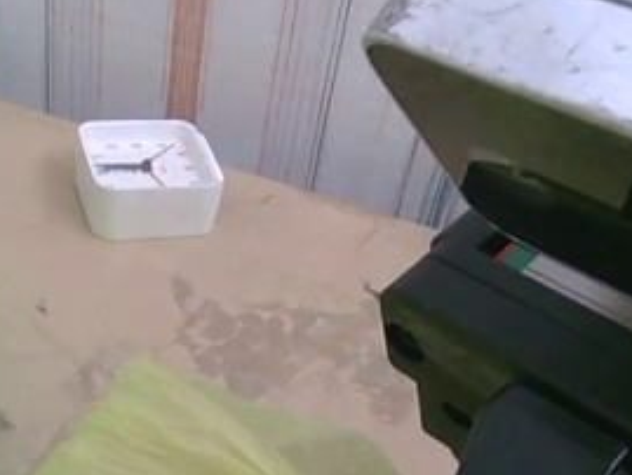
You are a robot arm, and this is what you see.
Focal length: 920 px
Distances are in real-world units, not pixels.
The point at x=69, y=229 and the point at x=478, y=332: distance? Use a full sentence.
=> In the real scene, the point at x=69, y=229 and the point at x=478, y=332 are separated by 51.9 cm, point to point.
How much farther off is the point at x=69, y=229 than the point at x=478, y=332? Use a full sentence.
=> The depth of the point at x=69, y=229 exceeds that of the point at x=478, y=332 by 48.4 cm.
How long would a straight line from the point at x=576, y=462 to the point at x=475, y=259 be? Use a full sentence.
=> The distance from the point at x=576, y=462 to the point at x=475, y=259 is 3.7 cm.
